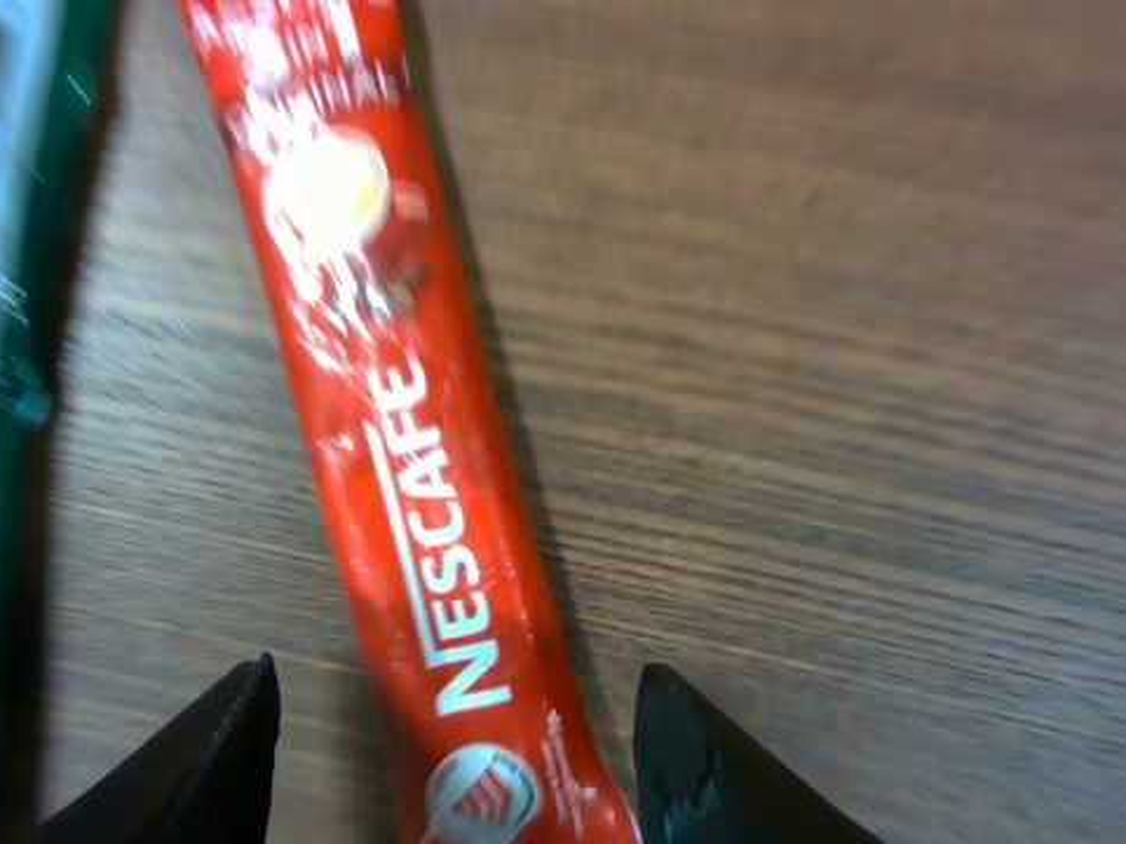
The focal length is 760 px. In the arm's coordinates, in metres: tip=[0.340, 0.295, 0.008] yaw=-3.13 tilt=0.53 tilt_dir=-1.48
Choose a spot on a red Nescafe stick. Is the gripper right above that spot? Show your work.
Red Nescafe stick: pixel (395, 472)
Where the gripper would land: (455, 688)
Offset right in the image ~ -0.009 m
Offset up in the image ~ 0.028 m
Image right, in the arm's axes = (cos(yaw), sin(yaw)) = (cos(-3.13), sin(-3.13)) = (-1.000, -0.012)
Image up, in the arm's axes = (-sin(yaw), cos(yaw)) = (0.012, -1.000)
Move = offset right * image right + offset up * image up = -0.009 * (-1.000, -0.012) + 0.028 * (0.012, -1.000) = (0.009, -0.028) m
Goal = tip + move = (0.340, 0.295) + (0.009, -0.028) = (0.349, 0.267) m
Distance to move = sqrt(0.009**2 + (-0.028)**2) = 0.029 m
Lined up (within 0.02 m)? 0.029 >= 0.02, so no
